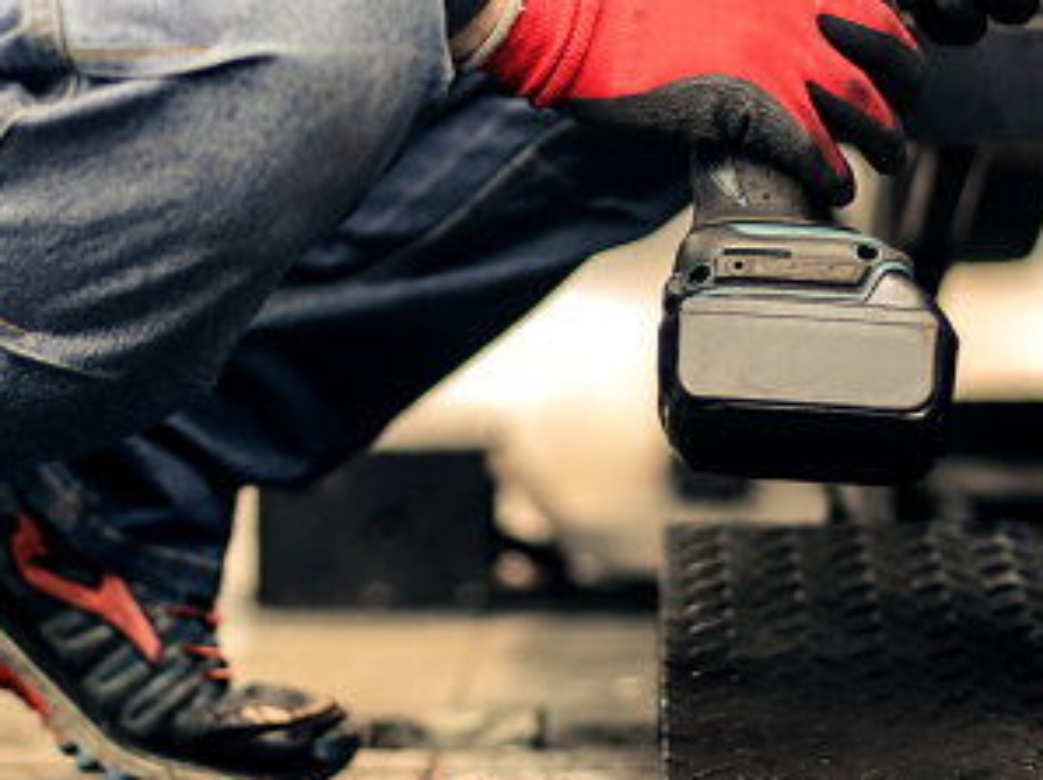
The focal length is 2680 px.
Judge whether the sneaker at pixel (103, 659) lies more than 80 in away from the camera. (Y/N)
N
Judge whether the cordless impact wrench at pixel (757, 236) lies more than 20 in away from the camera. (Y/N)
Y
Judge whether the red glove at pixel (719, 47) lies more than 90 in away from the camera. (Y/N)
N
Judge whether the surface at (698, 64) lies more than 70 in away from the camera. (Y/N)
N
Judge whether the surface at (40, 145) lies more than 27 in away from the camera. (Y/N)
Y
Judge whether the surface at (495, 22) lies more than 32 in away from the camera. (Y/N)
Y
